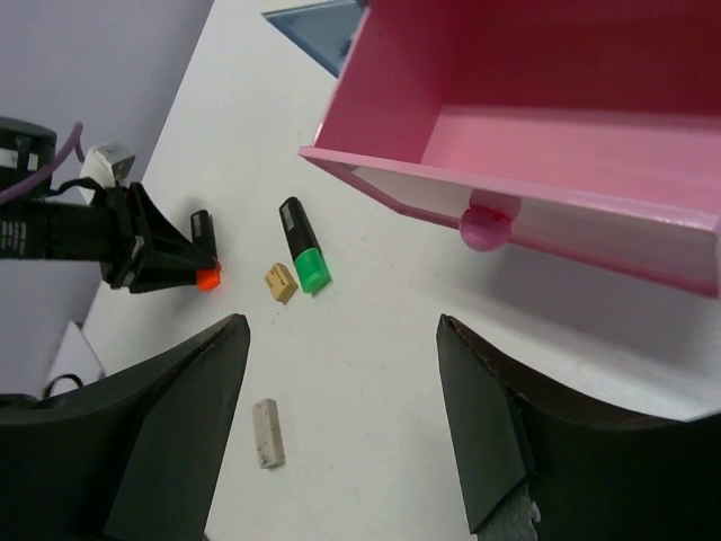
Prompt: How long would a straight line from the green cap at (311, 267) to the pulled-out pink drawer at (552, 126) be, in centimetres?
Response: 23.3 centimetres

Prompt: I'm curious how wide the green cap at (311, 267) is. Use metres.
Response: 0.026 metres

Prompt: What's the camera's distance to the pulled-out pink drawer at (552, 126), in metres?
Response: 0.195 metres

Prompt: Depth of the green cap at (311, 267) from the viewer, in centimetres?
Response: 38.1 centimetres

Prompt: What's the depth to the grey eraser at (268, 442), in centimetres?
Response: 36.8 centimetres

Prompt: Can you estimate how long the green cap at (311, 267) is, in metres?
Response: 0.037 metres

